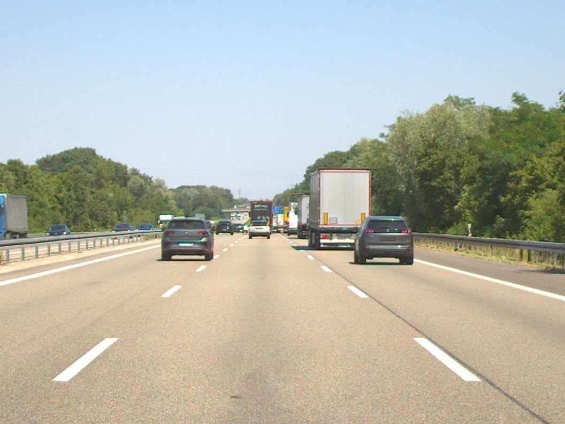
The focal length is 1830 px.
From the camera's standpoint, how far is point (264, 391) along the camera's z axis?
15.9 meters

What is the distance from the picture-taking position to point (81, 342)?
2167 centimetres

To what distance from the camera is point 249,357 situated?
19.6 m

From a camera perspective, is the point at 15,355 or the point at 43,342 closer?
the point at 15,355

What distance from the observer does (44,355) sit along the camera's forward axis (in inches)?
776

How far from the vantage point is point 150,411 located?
14.3 metres

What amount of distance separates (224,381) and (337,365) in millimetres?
2212

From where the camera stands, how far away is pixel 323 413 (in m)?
14.2

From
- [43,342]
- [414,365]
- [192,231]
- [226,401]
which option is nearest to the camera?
[226,401]

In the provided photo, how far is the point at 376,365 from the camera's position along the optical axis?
1891 centimetres

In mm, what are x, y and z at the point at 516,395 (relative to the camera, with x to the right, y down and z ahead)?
(2001, 1559, 15681)

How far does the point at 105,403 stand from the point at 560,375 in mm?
5015

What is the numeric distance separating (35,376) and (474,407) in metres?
4.65

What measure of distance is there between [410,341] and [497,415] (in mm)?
8111

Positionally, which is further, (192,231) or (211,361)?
(192,231)

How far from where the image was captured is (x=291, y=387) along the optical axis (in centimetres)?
1618

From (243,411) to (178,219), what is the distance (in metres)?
49.2

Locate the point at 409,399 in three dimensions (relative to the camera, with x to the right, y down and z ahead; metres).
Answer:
(1.06, 1.56, 15.35)

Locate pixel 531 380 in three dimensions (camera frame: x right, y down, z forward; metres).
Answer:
(2.31, 1.56, 16.99)

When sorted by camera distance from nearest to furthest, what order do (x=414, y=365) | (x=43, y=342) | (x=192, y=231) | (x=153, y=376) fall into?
(x=153, y=376) < (x=414, y=365) < (x=43, y=342) < (x=192, y=231)

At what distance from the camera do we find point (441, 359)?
19.5 m

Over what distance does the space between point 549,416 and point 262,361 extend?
5.49 meters

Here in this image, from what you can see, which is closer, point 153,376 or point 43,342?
point 153,376
